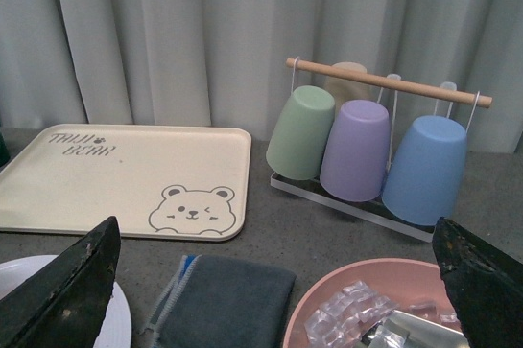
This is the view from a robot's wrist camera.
### how much do we translate the arm in the plane at right angles to the fingers to target the grey cloth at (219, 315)
Use a full sentence.
In the plane at right angles to the fingers, the tool must move to align with the grey cloth by 2.6 cm to the left and 26.0 cm down.

### Distance the end effector must still advance to come level with the pink bowl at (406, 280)? Use a full sentence.
The along-axis distance from the fingertips to the pink bowl works out to 14.6 cm.

### Give the along-axis distance from the fingertip plane to the cup rack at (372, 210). Use a full sentence.
Only counting the approach direction, the cup rack is forward of the fingertip plane by 31.0 cm.

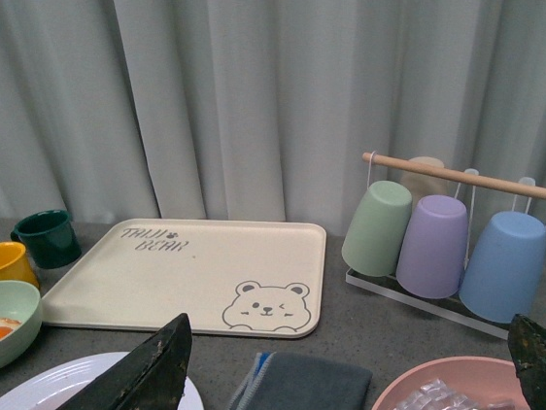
### how much do we translate the arm in the plane at right angles to the fingers to target the plate at (43, 392)
Use a full sentence.
In the plane at right angles to the fingers, the tool must move to align with the plate at (43, 392) by 27.3 cm to the left and 25.4 cm down.

### Distance the end effector must still advance to come level with the cup rack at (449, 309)? Use a full sentence.
The along-axis distance from the fingertips to the cup rack works out to 30.7 cm.

### Give the along-axis distance from the fingertip plane to the plate at (43, 392). Use a full sentence.
Only counting the approach direction, the plate at (43, 392) is forward of the fingertip plane by 17.4 cm.

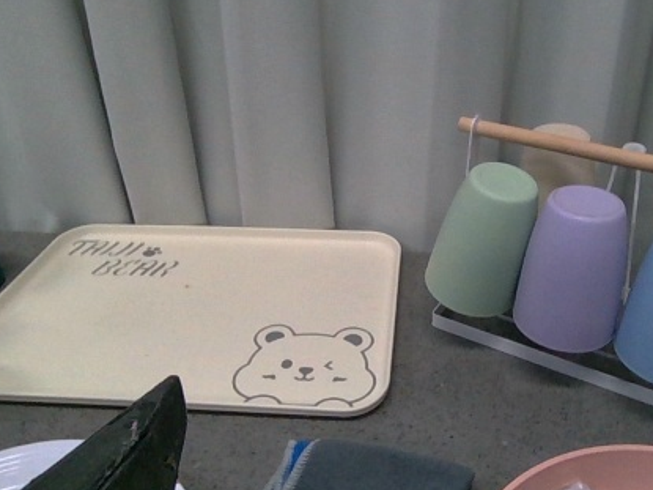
### how much do we translate the arm in the plane at right angles to the fingers to target the pink bowl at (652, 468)
Use a full sentence.
In the plane at right angles to the fingers, the tool must move to align with the pink bowl by 13.4 cm to the right and 19.0 cm down.

### Distance the end effector must still advance to come level with the pink bowl? Use a full sentence.
The along-axis distance from the fingertips to the pink bowl works out to 14.8 cm.

### Give the along-axis distance from the fingertip plane to the cup rack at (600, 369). Use a full sentence.
Only counting the approach direction, the cup rack is forward of the fingertip plane by 30.9 cm.

